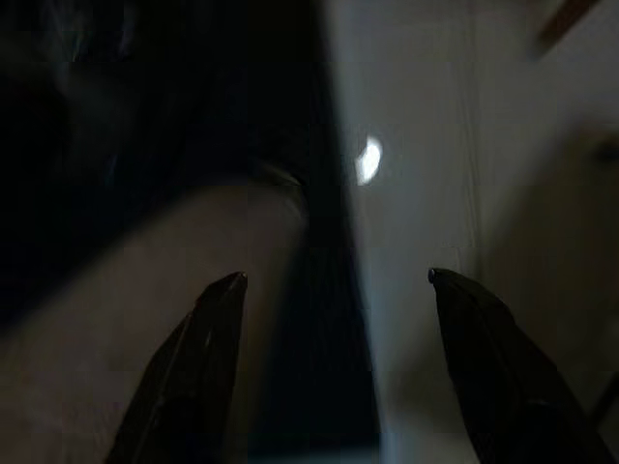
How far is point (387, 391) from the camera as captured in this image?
2.039 ft

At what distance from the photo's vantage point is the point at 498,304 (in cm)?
8.8

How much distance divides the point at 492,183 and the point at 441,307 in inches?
20.67

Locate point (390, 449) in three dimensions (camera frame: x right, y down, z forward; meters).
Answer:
(0.129, 0.358, 0.638)

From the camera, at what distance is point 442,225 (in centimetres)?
58.0

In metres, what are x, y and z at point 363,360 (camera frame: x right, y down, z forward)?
(0.082, 0.205, 0.615)

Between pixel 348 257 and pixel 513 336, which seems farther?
pixel 348 257

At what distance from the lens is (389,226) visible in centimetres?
58.0

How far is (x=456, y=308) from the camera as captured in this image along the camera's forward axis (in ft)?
0.322

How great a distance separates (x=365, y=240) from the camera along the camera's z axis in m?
0.582

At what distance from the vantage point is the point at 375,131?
56.2 centimetres

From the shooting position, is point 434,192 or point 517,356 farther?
point 434,192

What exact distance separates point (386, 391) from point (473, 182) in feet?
1.143

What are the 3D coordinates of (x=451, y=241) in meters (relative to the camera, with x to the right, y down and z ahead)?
(0.209, 0.018, 0.584)

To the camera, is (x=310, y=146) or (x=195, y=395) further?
(x=310, y=146)

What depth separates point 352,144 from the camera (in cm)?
56.6

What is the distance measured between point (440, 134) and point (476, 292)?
0.513m

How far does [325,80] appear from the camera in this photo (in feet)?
1.830

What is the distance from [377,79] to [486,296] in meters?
0.516

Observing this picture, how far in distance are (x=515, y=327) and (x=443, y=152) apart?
0.521 meters

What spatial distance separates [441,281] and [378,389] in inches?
22.65
